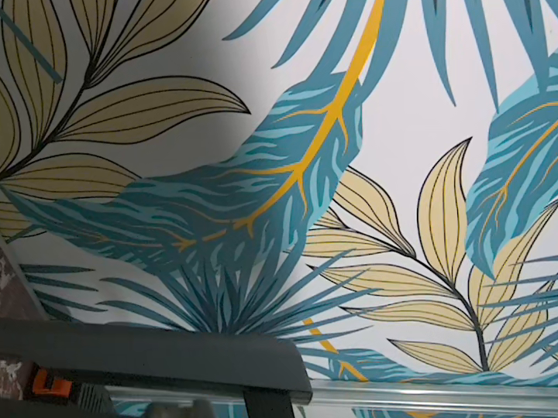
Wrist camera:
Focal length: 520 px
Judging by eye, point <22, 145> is 563 millimeters from the camera.
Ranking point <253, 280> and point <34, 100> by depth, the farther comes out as point <253, 280>.
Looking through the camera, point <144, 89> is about 519 millimeters away.
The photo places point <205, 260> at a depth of 756 millimeters.
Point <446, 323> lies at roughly 903 millimeters from the camera.
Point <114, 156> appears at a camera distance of 588 millimeters.
